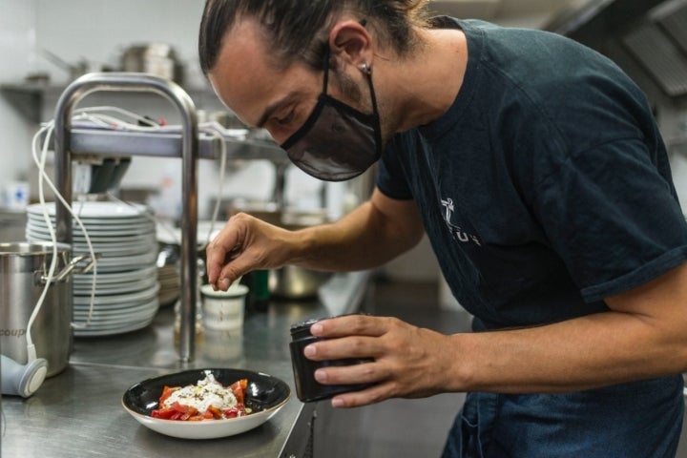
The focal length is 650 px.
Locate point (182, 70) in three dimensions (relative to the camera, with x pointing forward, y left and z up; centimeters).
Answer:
(441, 109, 108)

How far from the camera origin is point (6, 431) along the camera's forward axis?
1.00 meters

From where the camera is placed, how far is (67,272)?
124 centimetres

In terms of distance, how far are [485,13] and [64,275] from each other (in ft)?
16.3

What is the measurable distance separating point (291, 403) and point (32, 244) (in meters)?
0.62

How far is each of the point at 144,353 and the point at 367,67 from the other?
88 centimetres

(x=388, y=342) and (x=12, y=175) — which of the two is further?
(x=12, y=175)

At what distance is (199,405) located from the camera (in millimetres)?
1024

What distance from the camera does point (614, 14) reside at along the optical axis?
12.8ft

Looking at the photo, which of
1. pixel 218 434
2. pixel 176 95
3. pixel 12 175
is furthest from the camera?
pixel 12 175

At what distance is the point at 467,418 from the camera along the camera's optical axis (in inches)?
53.3

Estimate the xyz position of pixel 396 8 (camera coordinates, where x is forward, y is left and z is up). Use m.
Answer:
(0.98, -0.08, 0.33)

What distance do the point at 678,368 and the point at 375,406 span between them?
297 centimetres

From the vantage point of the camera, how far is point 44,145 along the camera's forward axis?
1422 mm

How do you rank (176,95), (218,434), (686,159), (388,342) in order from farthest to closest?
(686,159)
(176,95)
(218,434)
(388,342)

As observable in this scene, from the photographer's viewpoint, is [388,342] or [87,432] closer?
[388,342]

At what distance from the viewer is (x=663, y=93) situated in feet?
15.3

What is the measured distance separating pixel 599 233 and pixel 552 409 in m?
0.43

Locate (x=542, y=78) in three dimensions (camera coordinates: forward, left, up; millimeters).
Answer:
(894, -274, 207)

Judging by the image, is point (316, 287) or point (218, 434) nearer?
point (218, 434)

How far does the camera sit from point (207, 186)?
522 centimetres

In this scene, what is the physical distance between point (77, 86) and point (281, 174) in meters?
1.73

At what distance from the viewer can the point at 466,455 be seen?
1.35 meters
